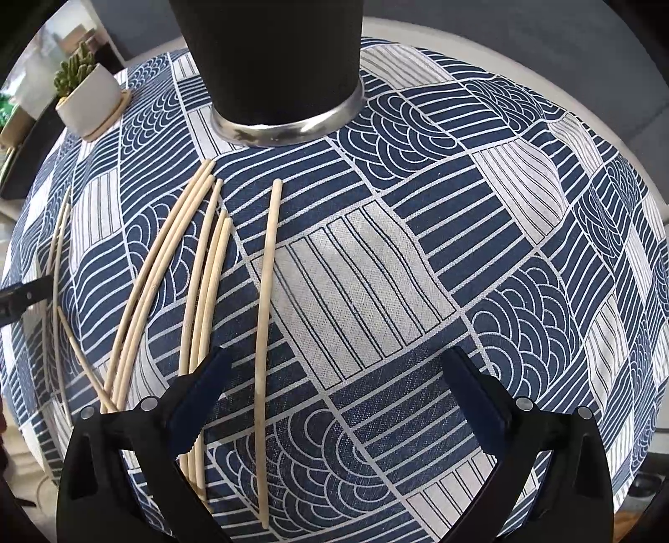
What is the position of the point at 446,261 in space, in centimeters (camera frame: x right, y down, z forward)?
(5.7, -0.8, 12.0)

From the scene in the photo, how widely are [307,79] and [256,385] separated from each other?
0.156 m

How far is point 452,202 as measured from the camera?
128 mm

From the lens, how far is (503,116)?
0.148 metres

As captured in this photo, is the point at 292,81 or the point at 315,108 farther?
the point at 315,108

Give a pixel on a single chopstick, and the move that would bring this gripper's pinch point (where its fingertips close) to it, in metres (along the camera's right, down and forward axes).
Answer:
(265, 317), offset (-0.032, -0.018, -0.014)

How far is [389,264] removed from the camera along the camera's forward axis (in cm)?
12.0

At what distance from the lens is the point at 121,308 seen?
0.117 meters

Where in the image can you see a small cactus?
(79, 70)

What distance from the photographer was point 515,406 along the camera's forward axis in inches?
2.38

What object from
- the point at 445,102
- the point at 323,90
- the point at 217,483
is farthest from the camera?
the point at 445,102

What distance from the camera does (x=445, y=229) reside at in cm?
12.4

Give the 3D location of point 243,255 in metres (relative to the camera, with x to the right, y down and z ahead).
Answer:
(-0.045, -0.011, 0.123)

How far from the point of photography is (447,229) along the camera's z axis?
124 mm

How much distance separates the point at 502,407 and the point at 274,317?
0.331 ft

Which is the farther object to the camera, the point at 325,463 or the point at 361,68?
the point at 361,68

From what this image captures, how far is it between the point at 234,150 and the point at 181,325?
0.358 feet

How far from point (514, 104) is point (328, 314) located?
251mm

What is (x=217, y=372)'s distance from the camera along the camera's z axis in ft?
0.312
